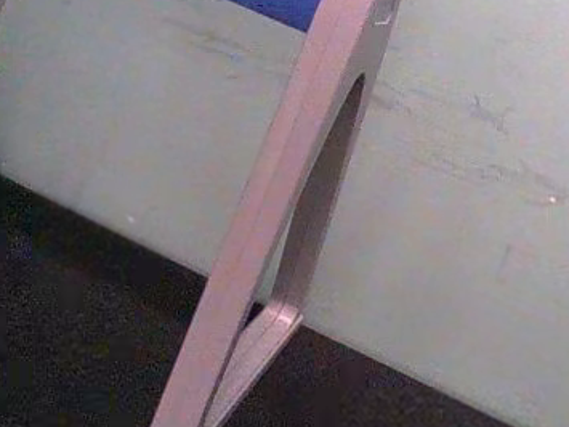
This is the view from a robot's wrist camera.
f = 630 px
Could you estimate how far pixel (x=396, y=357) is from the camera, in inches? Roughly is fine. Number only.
17
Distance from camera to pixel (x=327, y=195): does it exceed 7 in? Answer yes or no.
Yes.
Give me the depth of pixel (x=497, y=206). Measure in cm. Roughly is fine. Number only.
38
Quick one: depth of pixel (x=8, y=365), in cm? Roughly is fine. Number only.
33
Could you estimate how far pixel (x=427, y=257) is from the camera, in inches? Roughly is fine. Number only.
16
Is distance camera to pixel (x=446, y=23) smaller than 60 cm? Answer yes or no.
Yes.
